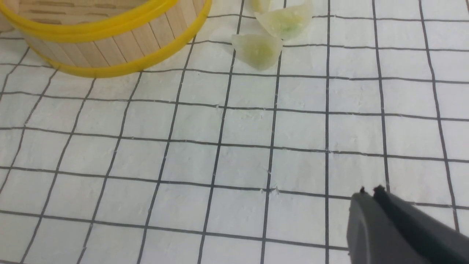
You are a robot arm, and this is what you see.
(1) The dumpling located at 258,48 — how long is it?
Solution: 0.047 m
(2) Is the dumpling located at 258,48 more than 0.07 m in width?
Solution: No
